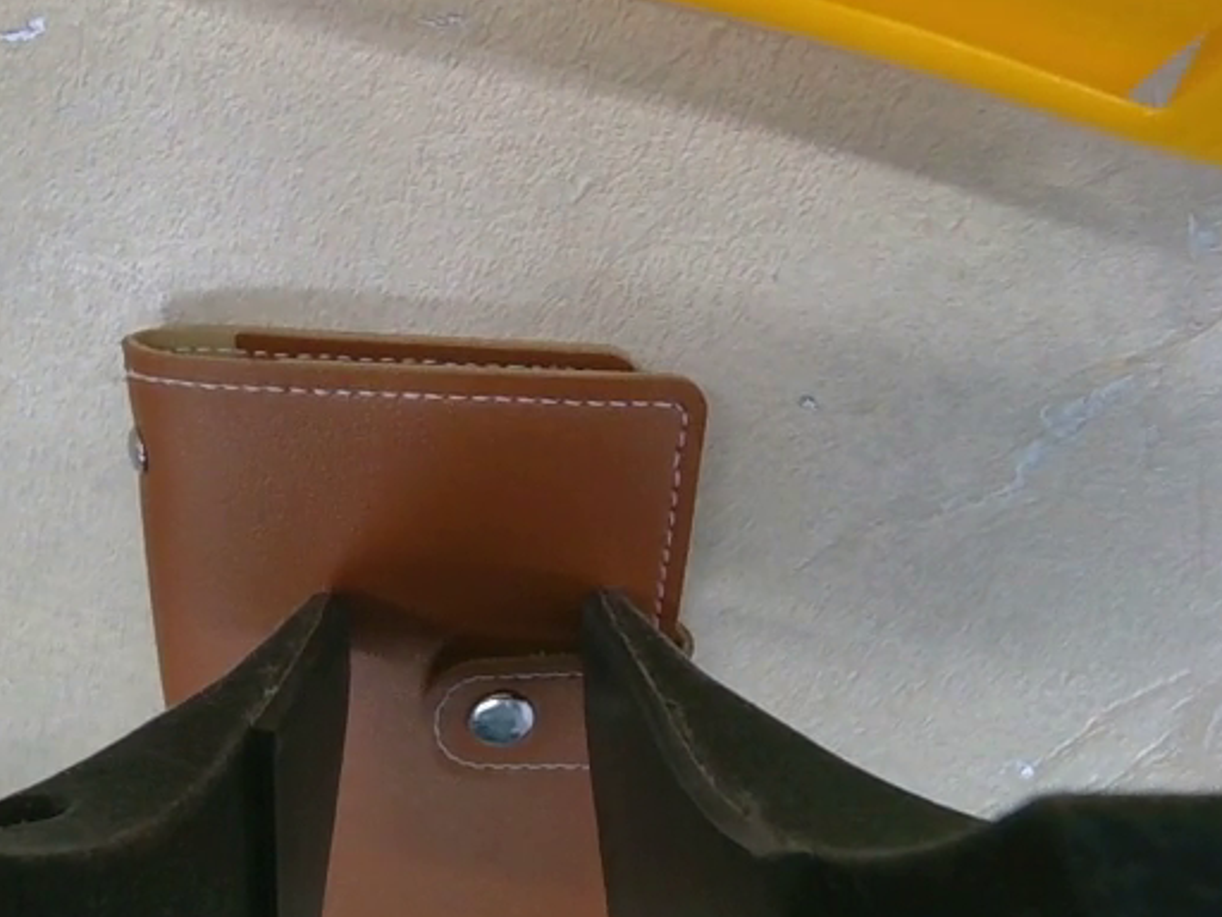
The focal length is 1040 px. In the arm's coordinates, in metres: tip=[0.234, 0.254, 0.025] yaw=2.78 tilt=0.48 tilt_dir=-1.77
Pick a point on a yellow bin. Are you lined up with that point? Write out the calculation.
Yellow bin: at (1211, 34)
Spot straight below the gripper: (466, 597)
Error right in the image ≈ 0.068 m
Error up in the image ≈ 0.076 m
Image right, in the arm's axes = (cos(yaw), sin(yaw)) = (cos(2.78), sin(2.78)) = (-0.935, 0.354)
Image up, in the arm's axes = (-sin(yaw), cos(yaw)) = (-0.354, -0.935)
Move = error right · image right + error up · image up = 0.068 · (-0.935, 0.354) + 0.076 · (-0.354, -0.935) = (-0.090, -0.047) m
Goal = tip + move = (0.234, 0.254) + (-0.090, -0.047) = (0.144, 0.207) m
Length of the move = √((-0.090)² + (-0.047)²) = 0.102 m
Lined up (within 0.02 m)? 0.102 ≥ 0.02, so no
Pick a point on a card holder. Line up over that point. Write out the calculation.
Card holder: at (445, 478)
Spot straight below the gripper: (466, 597)
Error right in the image ≈ -0.003 m
Error up in the image ≈ 0.019 m
Image right, in the arm's axes = (cos(yaw), sin(yaw)) = (cos(2.78), sin(2.78)) = (-0.935, 0.354)
Image up, in the arm's axes = (-sin(yaw), cos(yaw)) = (-0.354, -0.935)
Move = error right · image right + error up · image up = -0.003 · (-0.935, 0.354) + 0.019 · (-0.354, -0.935) = (-0.004, -0.019) m
Goal = tip + move = (0.234, 0.254) + (-0.004, -0.019) = (0.230, 0.235) m
Length of the move = √((-0.004)² + (-0.019)²) = 0.019 m
Lined up already (within 0.02 m)? 0.019 < 0.02, so yes
